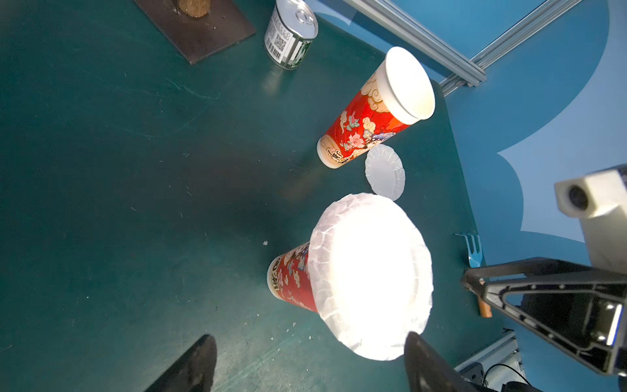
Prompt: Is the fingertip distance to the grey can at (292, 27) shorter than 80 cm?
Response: Yep

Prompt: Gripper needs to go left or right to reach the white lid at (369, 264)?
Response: Should be right.

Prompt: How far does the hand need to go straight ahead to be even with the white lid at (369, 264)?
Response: 6.2 cm or so.

